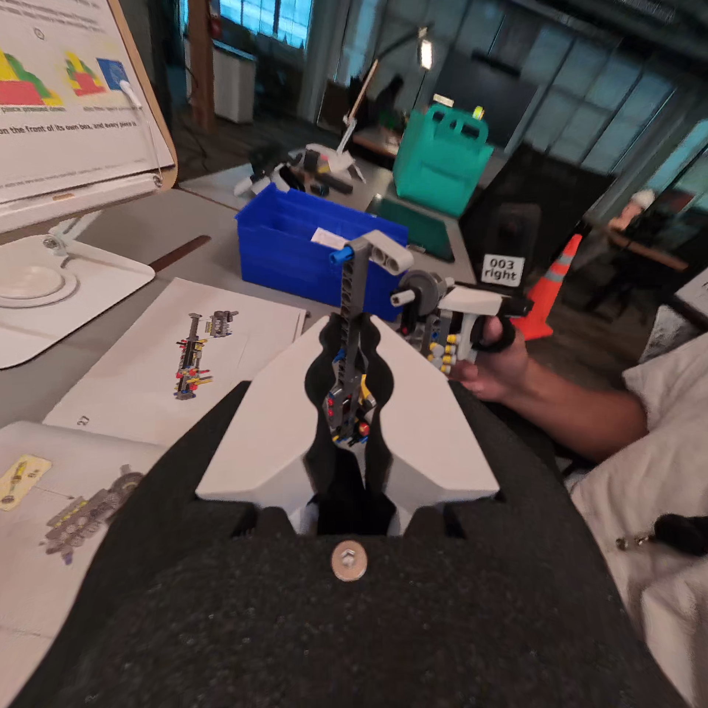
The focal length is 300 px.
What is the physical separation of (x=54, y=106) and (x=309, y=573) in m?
0.408

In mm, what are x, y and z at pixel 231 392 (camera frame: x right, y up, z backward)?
(-38, -12, -92)

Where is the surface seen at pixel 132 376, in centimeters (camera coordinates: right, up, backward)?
(-22.4, -2.3, -30.2)

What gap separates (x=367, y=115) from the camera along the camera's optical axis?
3.449m

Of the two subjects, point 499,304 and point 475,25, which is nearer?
point 499,304

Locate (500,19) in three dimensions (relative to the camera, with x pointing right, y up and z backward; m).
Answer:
(2.316, 5.301, -4.705)

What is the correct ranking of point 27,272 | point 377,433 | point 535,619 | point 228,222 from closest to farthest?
point 535,619 < point 377,433 < point 27,272 < point 228,222

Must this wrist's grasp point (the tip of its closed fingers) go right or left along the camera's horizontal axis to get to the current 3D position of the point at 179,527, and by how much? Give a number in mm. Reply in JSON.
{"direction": "left", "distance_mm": 34}

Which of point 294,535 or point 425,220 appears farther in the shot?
point 425,220

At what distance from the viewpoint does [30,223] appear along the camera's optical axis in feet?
0.757

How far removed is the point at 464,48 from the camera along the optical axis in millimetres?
4944

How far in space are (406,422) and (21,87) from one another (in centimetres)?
38.9

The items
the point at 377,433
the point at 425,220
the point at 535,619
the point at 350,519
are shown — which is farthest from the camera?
the point at 425,220

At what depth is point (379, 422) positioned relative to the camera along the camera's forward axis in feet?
0.265

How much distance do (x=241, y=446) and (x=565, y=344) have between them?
9.226 feet

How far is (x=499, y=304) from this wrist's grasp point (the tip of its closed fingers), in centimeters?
14.1

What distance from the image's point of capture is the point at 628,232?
285.5 centimetres

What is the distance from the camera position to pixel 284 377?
9.7 cm

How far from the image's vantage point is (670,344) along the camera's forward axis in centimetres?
174.3

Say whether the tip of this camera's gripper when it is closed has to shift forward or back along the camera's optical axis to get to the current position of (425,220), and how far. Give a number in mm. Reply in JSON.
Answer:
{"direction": "forward", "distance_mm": 926}

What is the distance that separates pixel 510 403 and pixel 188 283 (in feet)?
1.530

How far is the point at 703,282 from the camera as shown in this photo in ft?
1.865

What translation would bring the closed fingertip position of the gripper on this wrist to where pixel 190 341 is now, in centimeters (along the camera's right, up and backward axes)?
(-19.8, 0.1, -20.5)

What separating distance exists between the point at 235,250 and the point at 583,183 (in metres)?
1.182

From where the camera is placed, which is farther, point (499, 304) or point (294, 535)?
point (499, 304)

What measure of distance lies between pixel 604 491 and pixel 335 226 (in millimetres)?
605

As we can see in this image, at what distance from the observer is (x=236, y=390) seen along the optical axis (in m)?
0.092
